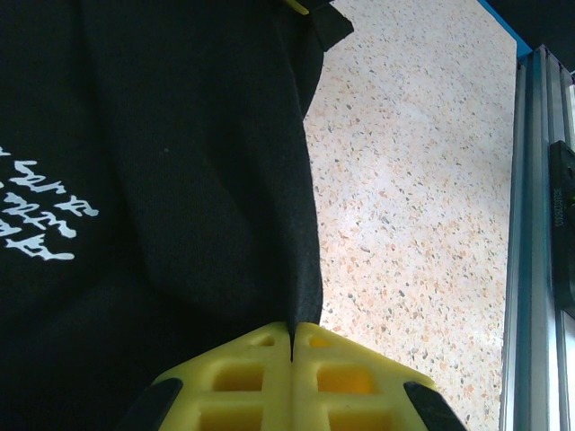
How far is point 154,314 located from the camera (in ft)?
0.38

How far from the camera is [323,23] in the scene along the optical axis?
0.22m

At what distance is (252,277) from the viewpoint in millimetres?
123

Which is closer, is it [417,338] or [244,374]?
[244,374]

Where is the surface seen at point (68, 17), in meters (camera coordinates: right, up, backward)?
(-0.092, 0.083, -0.145)

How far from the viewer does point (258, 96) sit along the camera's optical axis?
0.15 metres

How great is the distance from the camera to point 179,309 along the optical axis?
0.386ft

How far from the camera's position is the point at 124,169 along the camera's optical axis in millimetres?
125

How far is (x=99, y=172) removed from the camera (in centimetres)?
12.6

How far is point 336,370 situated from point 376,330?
102 millimetres

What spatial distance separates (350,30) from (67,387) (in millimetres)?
249

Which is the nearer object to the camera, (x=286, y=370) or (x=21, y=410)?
(x=286, y=370)

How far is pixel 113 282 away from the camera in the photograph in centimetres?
11.3

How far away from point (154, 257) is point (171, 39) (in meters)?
0.10

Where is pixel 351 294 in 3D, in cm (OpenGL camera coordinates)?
(3.1, -3.8, -16.6)

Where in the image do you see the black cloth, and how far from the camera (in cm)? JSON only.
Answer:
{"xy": [180, 180], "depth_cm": 12.8}

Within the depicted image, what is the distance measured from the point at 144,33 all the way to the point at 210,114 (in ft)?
0.16
